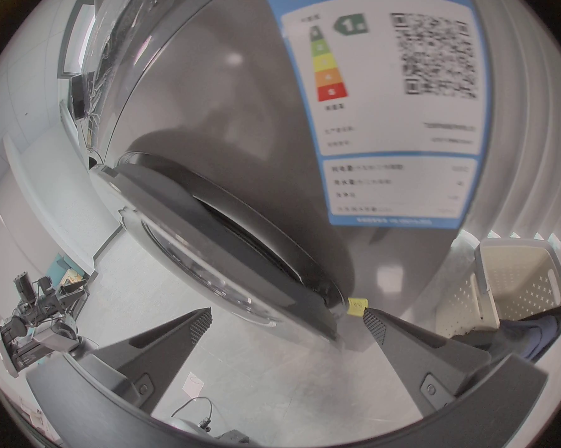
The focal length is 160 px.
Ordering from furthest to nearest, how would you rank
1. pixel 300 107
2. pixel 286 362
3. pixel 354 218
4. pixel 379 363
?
pixel 286 362 → pixel 379 363 → pixel 354 218 → pixel 300 107

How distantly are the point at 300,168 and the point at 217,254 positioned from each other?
57 mm

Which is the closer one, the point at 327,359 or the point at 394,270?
the point at 394,270

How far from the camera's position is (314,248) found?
0.351 feet

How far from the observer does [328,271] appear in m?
0.120

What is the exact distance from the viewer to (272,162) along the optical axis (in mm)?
73

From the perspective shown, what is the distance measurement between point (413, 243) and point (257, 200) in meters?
0.091

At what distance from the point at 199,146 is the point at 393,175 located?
0.318 feet

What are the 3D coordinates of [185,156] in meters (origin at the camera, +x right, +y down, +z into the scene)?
(-0.062, -0.044, 0.093)

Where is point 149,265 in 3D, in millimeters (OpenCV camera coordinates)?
(-1253, 385, 1284)

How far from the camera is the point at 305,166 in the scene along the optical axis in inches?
2.70

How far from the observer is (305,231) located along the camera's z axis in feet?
0.324

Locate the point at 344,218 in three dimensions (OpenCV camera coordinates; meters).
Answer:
(0.032, -0.003, 0.079)

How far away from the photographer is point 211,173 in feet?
0.313

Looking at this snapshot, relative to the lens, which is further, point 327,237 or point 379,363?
point 379,363

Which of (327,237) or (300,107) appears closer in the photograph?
(300,107)

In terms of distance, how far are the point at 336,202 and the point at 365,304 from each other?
0.124 meters

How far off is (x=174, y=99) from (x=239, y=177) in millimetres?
57

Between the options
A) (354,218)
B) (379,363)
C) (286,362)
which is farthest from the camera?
(286,362)

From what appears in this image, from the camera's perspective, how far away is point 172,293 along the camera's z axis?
3.056ft

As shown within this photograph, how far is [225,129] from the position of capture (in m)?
0.069

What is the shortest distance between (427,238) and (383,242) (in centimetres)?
2.4

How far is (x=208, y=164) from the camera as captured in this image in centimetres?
9.1
